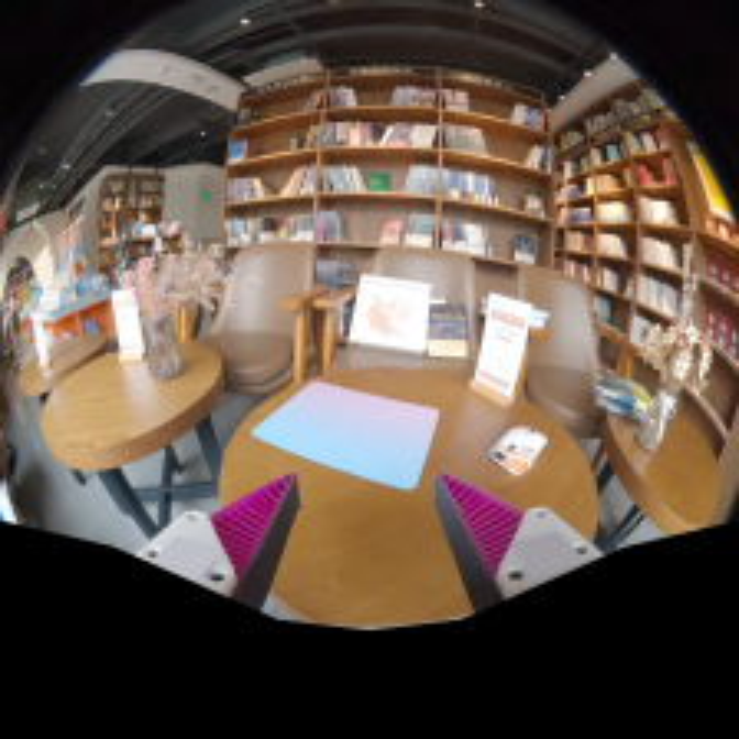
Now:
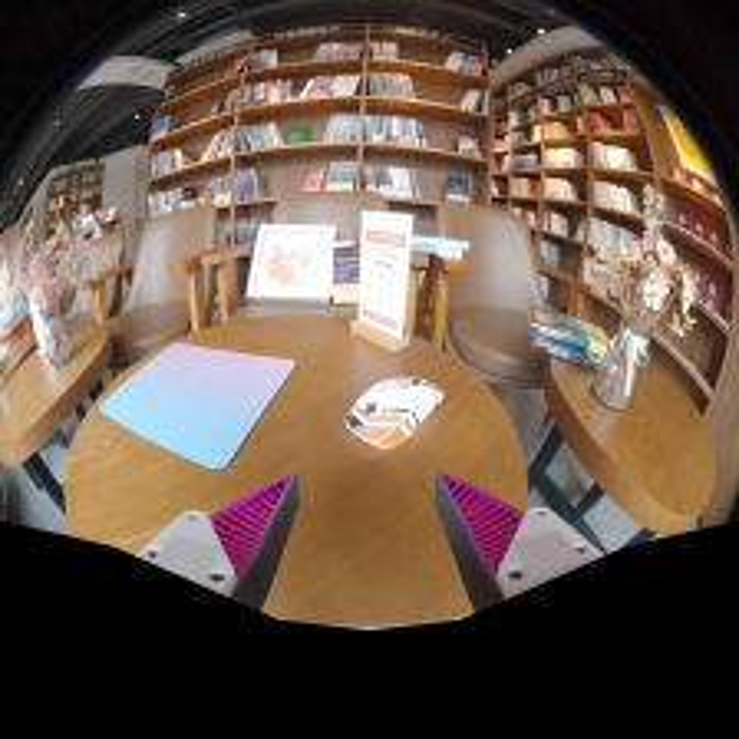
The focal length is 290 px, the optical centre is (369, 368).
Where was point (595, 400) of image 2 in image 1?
[637, 445]
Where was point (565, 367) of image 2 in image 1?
[618, 421]
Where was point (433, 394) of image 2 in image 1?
[542, 439]
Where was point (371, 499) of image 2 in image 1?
[516, 505]
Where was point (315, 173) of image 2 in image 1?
[394, 222]
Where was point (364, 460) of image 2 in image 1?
[506, 481]
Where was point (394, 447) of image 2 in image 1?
[522, 473]
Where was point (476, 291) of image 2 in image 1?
[545, 352]
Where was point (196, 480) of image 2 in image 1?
[391, 496]
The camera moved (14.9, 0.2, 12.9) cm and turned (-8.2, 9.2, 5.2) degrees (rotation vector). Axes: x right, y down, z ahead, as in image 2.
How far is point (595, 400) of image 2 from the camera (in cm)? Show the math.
Match in image 1: (637, 445)
Lens distortion: too large to triangulate
Depth ≈ 36.7 cm
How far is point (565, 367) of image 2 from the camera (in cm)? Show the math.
Match in image 1: (618, 421)
Lens distortion: too large to triangulate
Depth ≈ 45.1 cm
